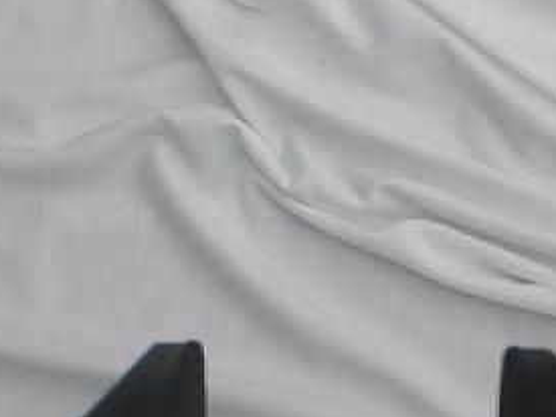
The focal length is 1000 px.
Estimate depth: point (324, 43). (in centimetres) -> 39.7 centimetres.
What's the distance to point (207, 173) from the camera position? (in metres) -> 0.379 metres.
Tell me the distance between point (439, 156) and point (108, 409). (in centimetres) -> 28.5 centimetres.
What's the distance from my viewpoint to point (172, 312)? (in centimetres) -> 37.1 centimetres.
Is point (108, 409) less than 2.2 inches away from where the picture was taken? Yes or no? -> No.
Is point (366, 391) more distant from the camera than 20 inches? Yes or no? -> No.
